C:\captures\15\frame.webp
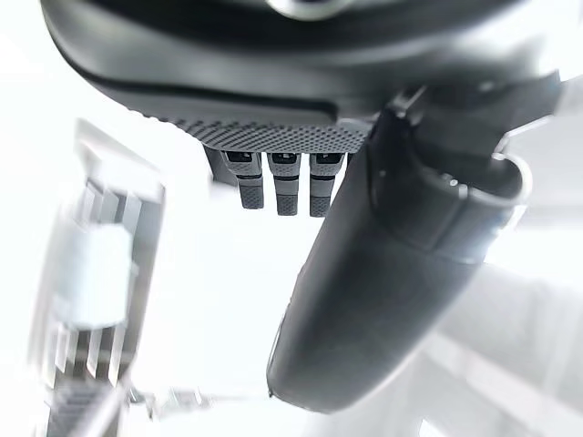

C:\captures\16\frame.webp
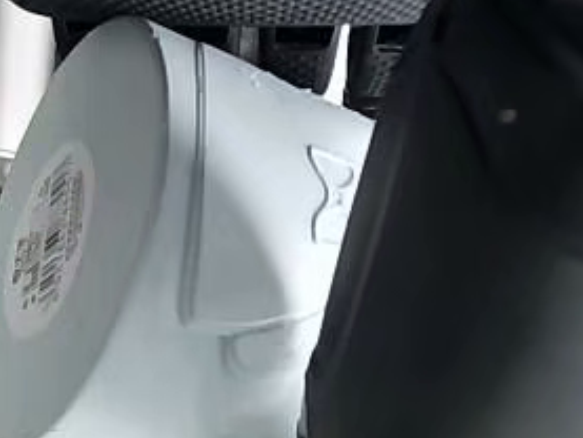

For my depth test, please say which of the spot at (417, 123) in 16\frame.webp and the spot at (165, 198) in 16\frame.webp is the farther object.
spot at (165, 198) in 16\frame.webp

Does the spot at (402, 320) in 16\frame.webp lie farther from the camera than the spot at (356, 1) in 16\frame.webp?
No.

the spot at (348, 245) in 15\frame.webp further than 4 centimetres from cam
Yes.

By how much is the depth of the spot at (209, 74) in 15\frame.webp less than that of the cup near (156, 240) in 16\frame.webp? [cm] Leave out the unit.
3.1

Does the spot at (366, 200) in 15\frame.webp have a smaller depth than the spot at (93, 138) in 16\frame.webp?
Yes.

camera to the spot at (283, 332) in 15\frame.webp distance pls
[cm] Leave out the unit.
8.3

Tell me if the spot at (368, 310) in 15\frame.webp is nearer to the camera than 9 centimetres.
Yes.

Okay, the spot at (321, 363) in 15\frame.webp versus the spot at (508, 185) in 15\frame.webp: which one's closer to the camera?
spot at (508, 185) in 15\frame.webp

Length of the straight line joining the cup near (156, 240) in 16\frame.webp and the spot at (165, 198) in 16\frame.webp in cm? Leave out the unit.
0.5

